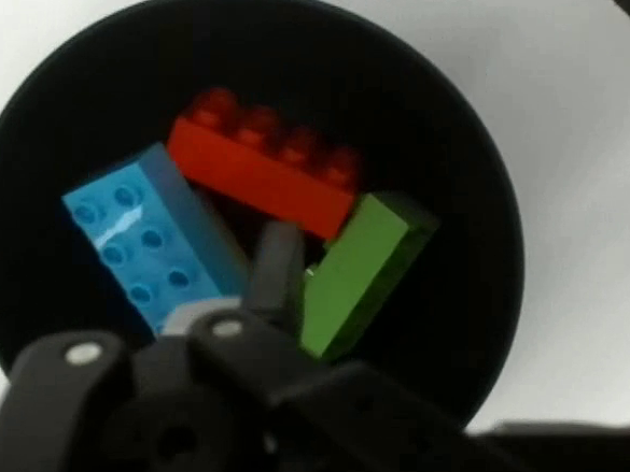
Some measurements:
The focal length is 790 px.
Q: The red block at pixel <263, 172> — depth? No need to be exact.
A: Somewhere near 0.27 m.
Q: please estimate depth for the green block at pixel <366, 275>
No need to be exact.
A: 0.27 m, roughly.
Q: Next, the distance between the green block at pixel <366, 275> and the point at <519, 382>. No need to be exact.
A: About 0.09 m apart.
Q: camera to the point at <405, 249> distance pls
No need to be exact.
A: It's 0.27 m away.
